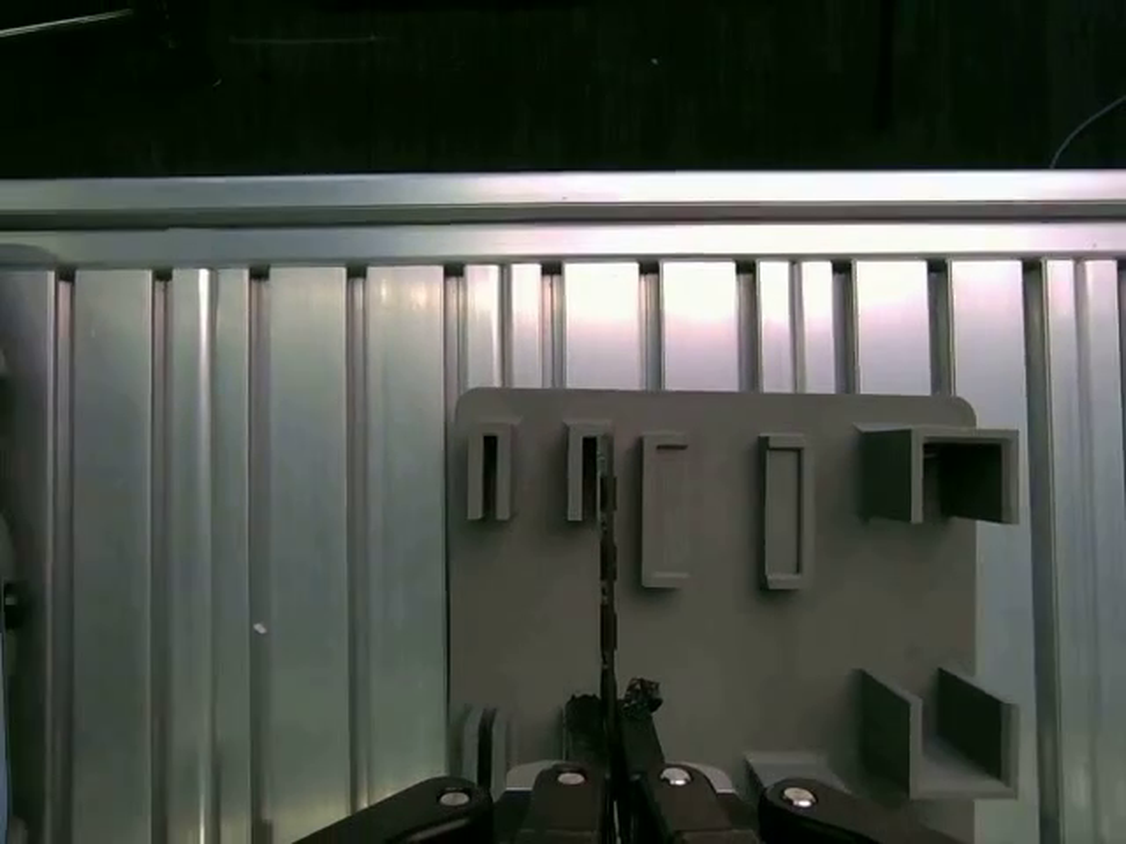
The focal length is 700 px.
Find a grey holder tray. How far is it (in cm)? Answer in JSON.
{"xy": [796, 528], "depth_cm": 26.5}
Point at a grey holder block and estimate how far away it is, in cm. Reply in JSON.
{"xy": [901, 458], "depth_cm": 24.4}
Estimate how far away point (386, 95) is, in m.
1.106
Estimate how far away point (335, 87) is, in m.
1.106
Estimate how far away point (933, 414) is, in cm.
27.6
